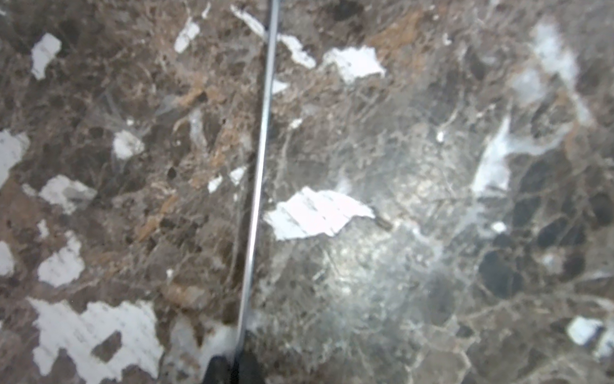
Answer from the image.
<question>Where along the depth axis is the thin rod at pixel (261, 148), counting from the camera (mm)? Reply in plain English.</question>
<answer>The depth of the thin rod at pixel (261, 148) is 90 millimetres.</answer>
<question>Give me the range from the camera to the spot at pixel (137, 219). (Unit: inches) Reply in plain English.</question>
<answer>From where the picture was taken, the spot at pixel (137, 219) is about 3.4 inches away.</answer>
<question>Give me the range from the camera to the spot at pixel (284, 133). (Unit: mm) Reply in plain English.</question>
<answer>The spot at pixel (284, 133) is at a depth of 91 millimetres.</answer>
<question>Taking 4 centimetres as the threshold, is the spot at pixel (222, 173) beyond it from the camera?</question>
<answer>yes</answer>
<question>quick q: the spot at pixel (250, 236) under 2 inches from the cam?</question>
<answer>no</answer>
